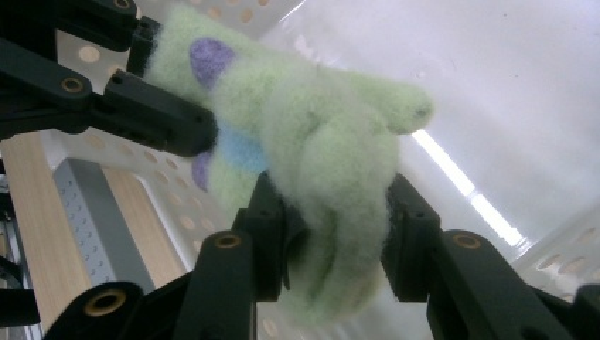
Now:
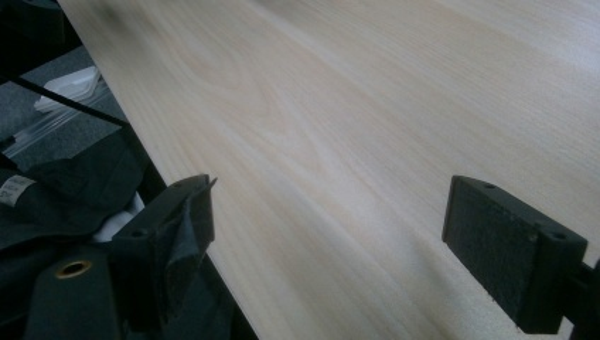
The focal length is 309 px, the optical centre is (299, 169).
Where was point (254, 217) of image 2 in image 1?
out of view
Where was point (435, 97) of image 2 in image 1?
out of view
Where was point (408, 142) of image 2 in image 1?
out of view
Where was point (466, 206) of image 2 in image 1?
on the gripper
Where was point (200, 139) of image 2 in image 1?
out of view
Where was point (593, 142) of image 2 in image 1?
out of view
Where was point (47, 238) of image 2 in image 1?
out of view
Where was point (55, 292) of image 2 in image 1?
on the gripper
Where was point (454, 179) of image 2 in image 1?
on the gripper
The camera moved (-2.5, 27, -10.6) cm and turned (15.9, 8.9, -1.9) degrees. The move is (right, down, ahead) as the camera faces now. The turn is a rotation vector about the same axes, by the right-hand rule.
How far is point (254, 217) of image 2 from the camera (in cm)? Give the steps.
Same point in image 1: out of view, so can't triangulate
Estimated depth ≈ 13.8 cm
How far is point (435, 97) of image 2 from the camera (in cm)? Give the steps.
Same point in image 1: out of view, so can't triangulate
Estimated depth ≈ 15.4 cm
